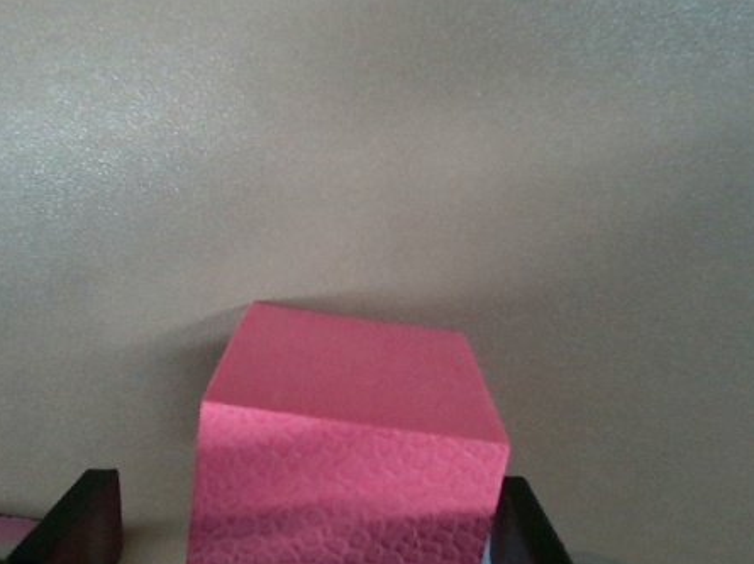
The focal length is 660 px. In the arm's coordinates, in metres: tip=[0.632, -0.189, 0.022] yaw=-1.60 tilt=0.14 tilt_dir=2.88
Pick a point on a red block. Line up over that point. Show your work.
Red block: pixel (343, 510)
Spot straight below the gripper: (306, 511)
Error right in the image ~ 0.010 m
Error up in the image ~ 0.022 m
Image right, in the arm's axes = (cos(yaw), sin(yaw)) = (cos(-1.60), sin(-1.60)) = (-0.029, -1.000)
Image up, in the arm's axes = (-sin(yaw), cos(yaw)) = (1.000, -0.029)
Move = error right * image right + error up * image up = 0.010 * (-0.029, -1.000) + 0.022 * (1.000, -0.029) = (0.022, -0.011) m
New position = tip + move = (0.632, -0.189) + (0.022, -0.011) = (0.654, -0.200) m
Distance to move = sqrt(0.022**2 + (-0.011)**2) = 0.025 m
Lined up to begin with (within 0.02 m)? 0.025 >= 0.02, so no
